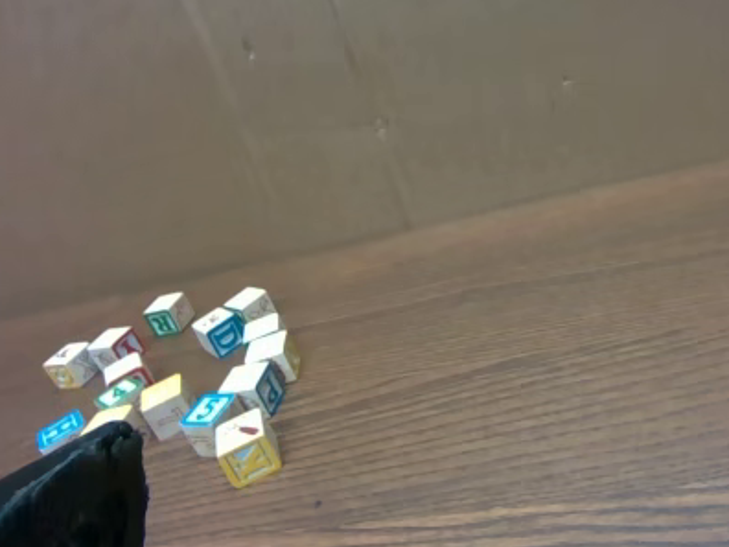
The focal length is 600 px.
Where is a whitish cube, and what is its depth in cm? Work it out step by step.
Pixel: (164, 398)
Edge pixels: (156, 384), (179, 430)
Size in pixels = √((179 − 156)² + (430 − 384)²) = 51 px
True size ≈ 3.9 cm
Distance = focal length × true size / size in pixels = 600 × 3.9 / 51 = 45.9 cm
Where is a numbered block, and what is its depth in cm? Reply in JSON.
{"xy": [218, 406], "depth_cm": 40.5}
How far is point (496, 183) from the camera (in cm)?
62.7
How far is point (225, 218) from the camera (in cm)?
69.0
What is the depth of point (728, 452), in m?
0.29
